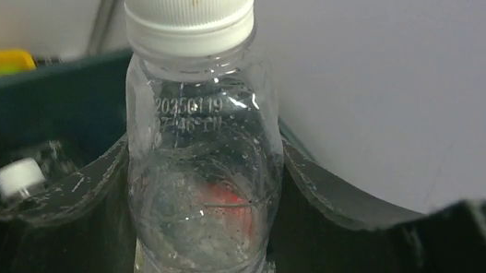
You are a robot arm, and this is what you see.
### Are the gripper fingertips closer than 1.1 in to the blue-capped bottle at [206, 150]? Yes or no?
no

